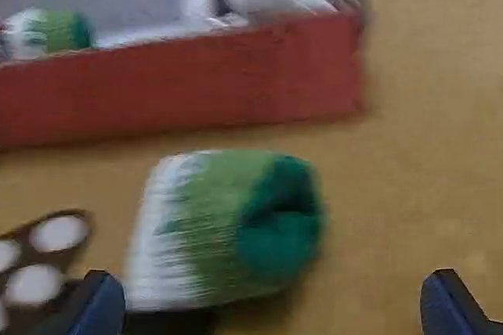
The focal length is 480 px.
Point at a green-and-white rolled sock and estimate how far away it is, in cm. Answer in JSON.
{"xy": [226, 234], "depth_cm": 11.9}
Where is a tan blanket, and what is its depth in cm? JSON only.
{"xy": [468, 210], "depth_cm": 14.7}
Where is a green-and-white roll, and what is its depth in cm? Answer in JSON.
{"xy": [50, 30], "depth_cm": 25.8}
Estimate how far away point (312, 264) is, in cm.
14.1
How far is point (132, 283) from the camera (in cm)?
13.0
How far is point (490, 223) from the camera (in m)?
0.141
